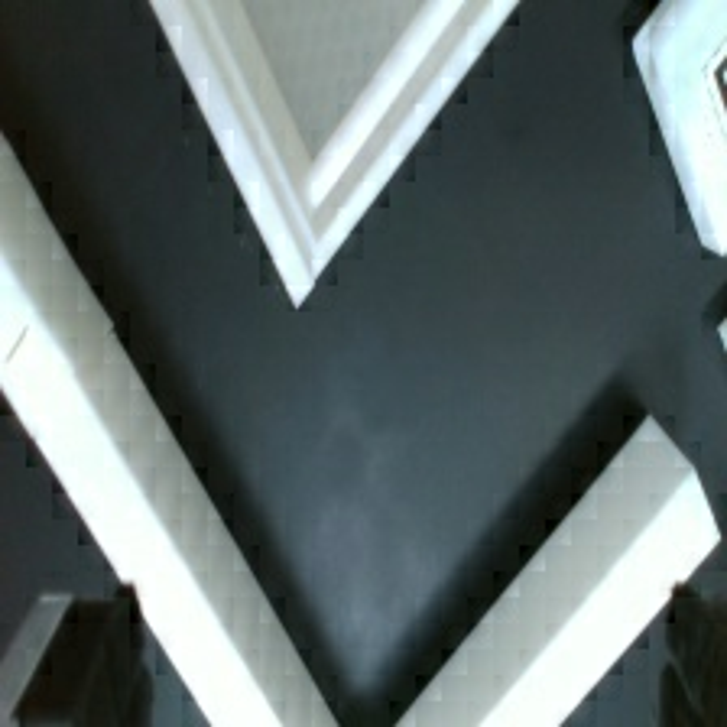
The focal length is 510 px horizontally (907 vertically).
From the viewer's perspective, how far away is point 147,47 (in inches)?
7.12

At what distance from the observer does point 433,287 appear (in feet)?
0.651

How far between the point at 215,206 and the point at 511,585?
15.0 centimetres

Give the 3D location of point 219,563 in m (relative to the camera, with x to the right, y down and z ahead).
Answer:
(-0.058, 0.044, 0.198)

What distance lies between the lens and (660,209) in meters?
0.196

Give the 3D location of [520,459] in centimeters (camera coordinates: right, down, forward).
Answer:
(6.3, 2.4, 21.2)

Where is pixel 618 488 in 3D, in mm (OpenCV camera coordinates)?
(99, 29, 203)

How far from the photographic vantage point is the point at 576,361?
0.205m

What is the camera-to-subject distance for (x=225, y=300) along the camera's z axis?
197mm

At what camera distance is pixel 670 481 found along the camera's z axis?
18.6 centimetres

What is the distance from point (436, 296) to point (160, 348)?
4.24 inches

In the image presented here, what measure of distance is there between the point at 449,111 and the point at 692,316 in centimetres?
10.8

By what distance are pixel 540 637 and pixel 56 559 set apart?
19.6 cm

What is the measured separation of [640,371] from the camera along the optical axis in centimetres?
20.7

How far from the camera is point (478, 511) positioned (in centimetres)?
21.5

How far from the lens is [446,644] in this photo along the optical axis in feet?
0.740

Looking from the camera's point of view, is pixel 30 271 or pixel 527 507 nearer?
pixel 30 271

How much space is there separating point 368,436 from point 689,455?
0.439ft

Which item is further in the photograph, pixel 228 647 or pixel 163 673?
pixel 163 673

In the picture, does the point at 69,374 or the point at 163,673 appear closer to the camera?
the point at 69,374

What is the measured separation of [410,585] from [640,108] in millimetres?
138
